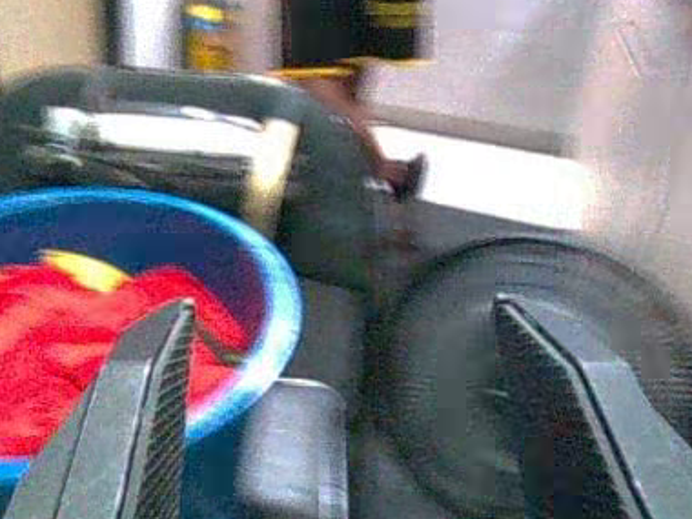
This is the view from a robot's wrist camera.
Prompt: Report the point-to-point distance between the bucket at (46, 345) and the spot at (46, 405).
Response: approx. 5.9cm

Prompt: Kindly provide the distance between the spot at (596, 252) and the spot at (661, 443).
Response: approx. 68.3cm

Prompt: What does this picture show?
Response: A blurry view past two dark gripper jaws shows a blue-rimmed round tub holding red and yellow material, with a large dark round object to its right and a dark curved frame behind it.

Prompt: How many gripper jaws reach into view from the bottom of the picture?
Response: Two gripper jaws reach into view.

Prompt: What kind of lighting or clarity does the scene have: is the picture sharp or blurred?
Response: The picture is blurred, as if the camera was moving.

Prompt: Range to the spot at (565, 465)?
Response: approx. 9.0cm

